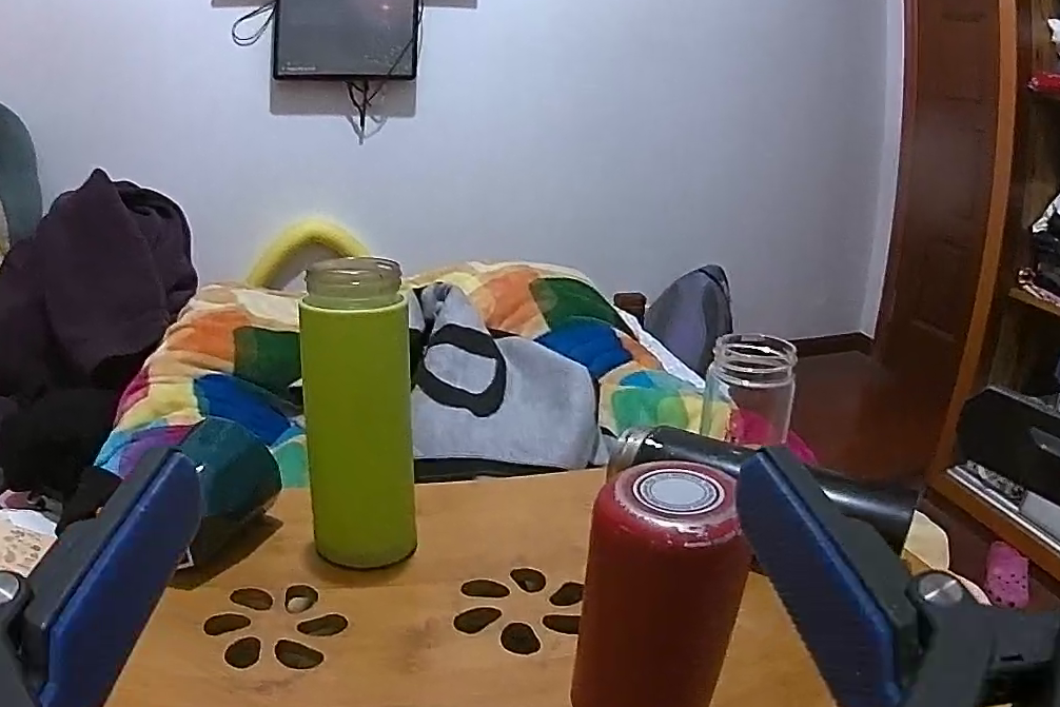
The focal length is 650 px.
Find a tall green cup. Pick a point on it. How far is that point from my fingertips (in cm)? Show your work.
Where the fingertips would meet: at (469, 436), depth ≈ 13.1 cm
Tall green cup: at (355, 344), depth ≈ 33.5 cm
Ahead = object depth - fingertip depth = 33.5 - 13.1 = 20.4 cm
Right of the fingertips ≈ -6.0 cm
Down from the fingertips ≈ 0.5 cm
Total distance = √(ahead² + right² + down²) = √(20.4² + (-6.0)² + 0.5²) = 21.3 cm
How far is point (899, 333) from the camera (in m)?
2.21
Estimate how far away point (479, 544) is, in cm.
38.9
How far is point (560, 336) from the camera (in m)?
1.02
